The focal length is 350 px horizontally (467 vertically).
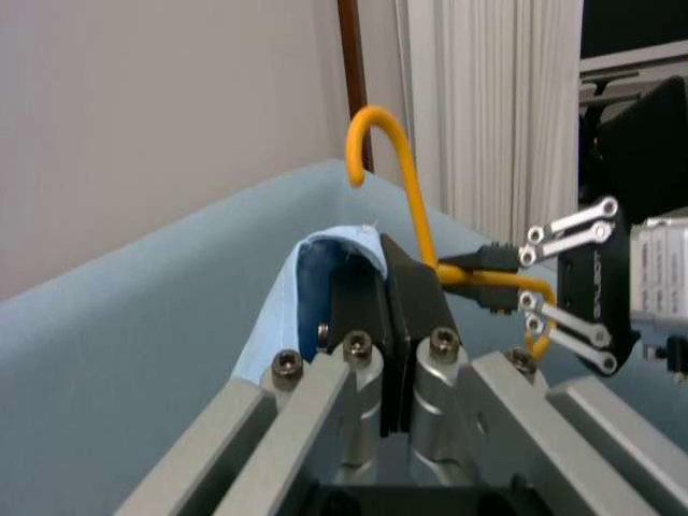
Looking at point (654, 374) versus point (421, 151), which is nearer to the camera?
point (654, 374)

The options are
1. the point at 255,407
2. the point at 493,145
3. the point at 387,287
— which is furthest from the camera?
the point at 493,145

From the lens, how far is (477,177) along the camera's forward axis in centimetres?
113.9

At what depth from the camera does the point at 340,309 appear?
0.110m

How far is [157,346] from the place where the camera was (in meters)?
0.498

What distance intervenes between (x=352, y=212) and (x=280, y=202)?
6.08 inches

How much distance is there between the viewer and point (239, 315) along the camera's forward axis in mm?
585

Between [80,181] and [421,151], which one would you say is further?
[421,151]

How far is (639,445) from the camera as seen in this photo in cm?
6.4

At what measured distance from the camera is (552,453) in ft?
0.203

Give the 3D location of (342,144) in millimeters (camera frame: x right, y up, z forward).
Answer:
(7, 237, 956)

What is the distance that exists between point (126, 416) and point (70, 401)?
6.7cm

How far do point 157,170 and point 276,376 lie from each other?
62.2 centimetres

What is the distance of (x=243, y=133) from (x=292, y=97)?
0.501ft

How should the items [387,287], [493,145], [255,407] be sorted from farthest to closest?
[493,145] → [387,287] → [255,407]

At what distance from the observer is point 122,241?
1.914 ft

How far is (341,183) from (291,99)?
206 millimetres

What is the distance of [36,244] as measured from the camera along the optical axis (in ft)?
1.655

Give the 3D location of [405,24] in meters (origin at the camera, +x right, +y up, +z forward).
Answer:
(0.208, 0.557, 1.092)

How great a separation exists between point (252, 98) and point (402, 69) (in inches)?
23.89

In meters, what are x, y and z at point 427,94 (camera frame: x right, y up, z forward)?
(0.284, 0.405, 1.131)

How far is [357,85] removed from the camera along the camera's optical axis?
2.703ft

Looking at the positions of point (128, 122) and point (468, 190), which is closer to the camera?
point (128, 122)
